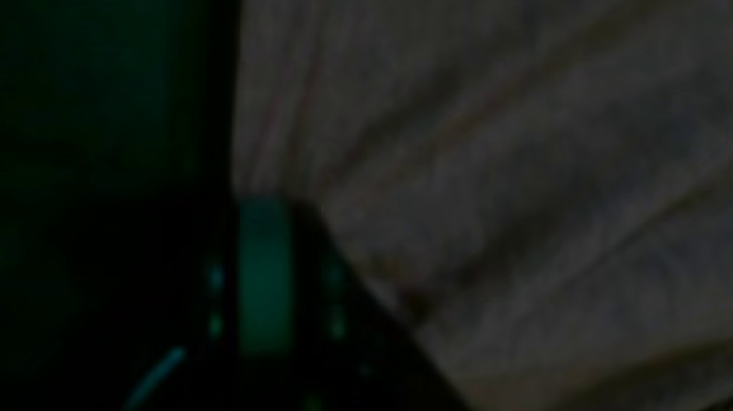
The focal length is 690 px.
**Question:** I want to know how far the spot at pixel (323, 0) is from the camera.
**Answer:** Around 0.109 m

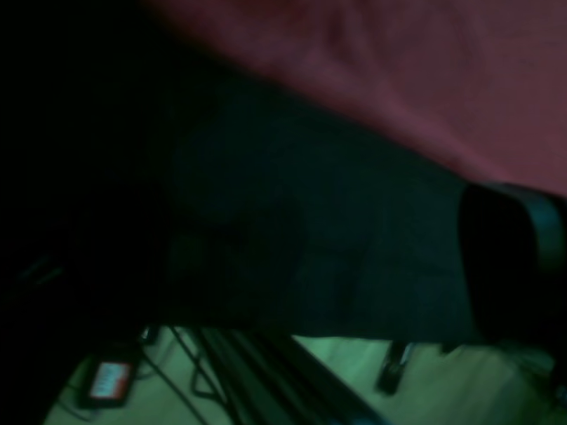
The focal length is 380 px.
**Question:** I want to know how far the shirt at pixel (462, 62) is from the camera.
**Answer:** Around 0.196 m

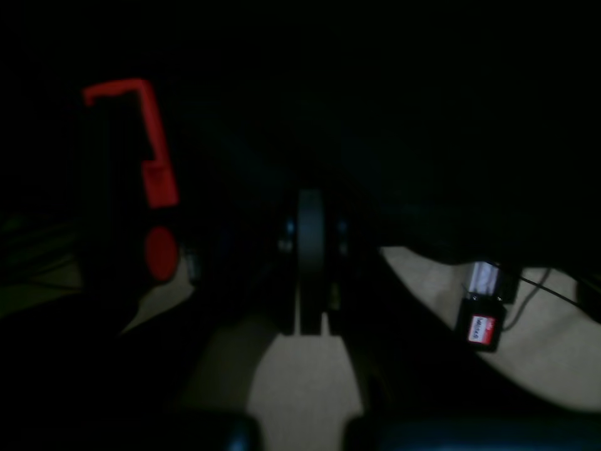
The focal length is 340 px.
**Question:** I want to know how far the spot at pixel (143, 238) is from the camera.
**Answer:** Around 0.139 m

